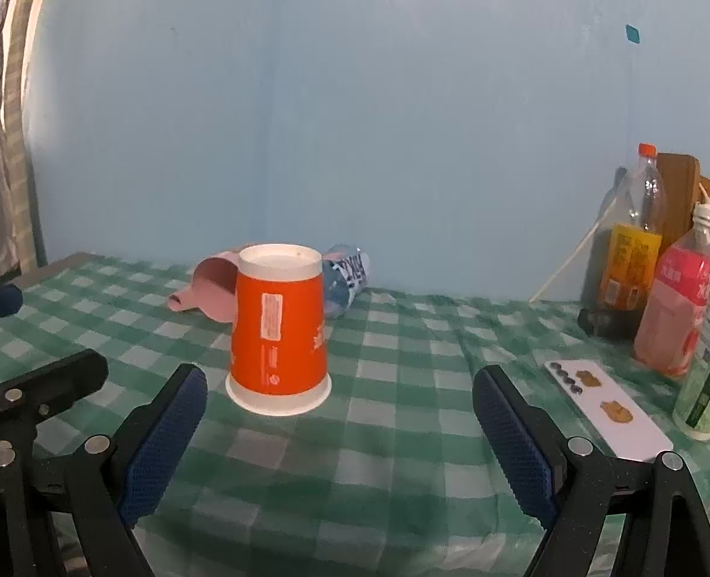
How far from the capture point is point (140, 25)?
41.9 cm

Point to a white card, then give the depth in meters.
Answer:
(606,410), 0.259 meters

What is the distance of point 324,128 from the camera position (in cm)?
47.0

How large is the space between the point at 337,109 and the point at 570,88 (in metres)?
0.354

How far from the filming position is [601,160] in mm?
447

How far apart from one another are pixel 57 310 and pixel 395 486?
417 millimetres

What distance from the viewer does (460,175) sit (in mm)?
477

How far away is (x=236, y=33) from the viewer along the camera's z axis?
0.426 meters

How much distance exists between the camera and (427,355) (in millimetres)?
359

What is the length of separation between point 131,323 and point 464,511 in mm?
361

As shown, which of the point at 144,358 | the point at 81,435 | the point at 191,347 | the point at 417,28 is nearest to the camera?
the point at 81,435

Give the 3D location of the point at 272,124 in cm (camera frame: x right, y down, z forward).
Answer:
(-11.6, -23.1, 47.1)

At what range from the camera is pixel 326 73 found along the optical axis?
0.443m

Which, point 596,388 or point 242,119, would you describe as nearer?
point 596,388

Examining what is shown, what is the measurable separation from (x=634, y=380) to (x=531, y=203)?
289 mm

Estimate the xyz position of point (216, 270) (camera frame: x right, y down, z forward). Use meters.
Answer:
(-0.158, -0.020, 0.398)

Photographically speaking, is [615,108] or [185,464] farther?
[615,108]

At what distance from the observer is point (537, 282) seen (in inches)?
20.35
